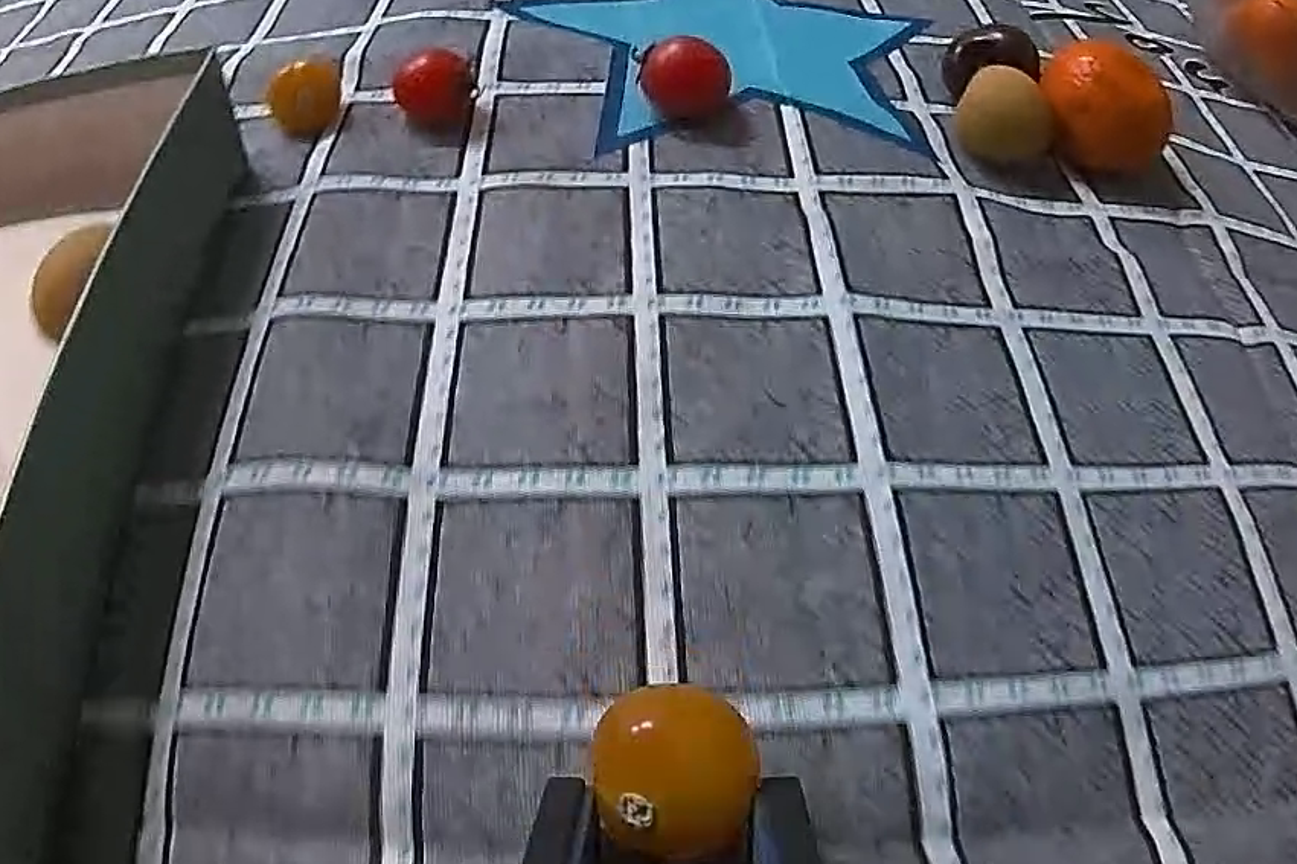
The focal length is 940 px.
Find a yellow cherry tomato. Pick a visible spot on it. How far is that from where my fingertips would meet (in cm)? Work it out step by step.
Where the fingertips would meet: pixel (673, 809), depth ≈ 13.1 cm
Yellow cherry tomato: pixel (672, 771), depth ≈ 11.4 cm
Forward = object depth - fingertip depth = 11.4 - 13.1 = -1.7 cm
Right of the fingertips ≈ 0.0 cm
Down from the fingertips ≈ -0.9 cm
Distance = √(forward² + right² + down²) = √((-1.7)² + 0.0² + (-0.9)²) = 1.9 cm
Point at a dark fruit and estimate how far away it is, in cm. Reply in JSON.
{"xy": [983, 52], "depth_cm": 21.8}
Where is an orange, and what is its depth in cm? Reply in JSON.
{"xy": [1105, 105], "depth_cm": 20.4}
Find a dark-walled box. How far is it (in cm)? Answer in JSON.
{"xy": [87, 497], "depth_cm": 13.7}
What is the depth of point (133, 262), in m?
0.149
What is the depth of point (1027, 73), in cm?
21.6
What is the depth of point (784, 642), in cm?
14.7
